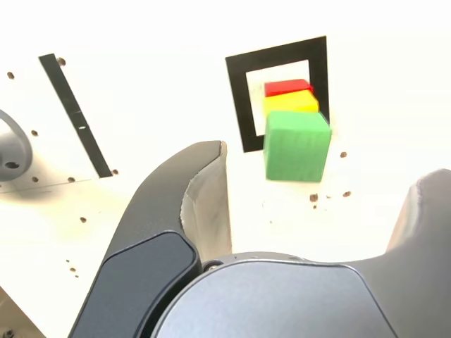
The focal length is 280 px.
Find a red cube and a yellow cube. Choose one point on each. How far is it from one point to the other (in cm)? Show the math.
Red cube: pixel (287, 88), depth ≈ 25.3 cm
Yellow cube: pixel (290, 103), depth ≈ 22.1 cm
Gap in the image plane ≈ 2.2 cm
Depth gap = 25.3 - 22.1 = 3.2 cm
Total distance = √(gap in the image plane² + depth gap²) = √(2.2² + 3.2²) = 3.9 cm
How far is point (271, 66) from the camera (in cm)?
27.2
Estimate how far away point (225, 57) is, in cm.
27.1
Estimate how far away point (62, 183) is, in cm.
36.4
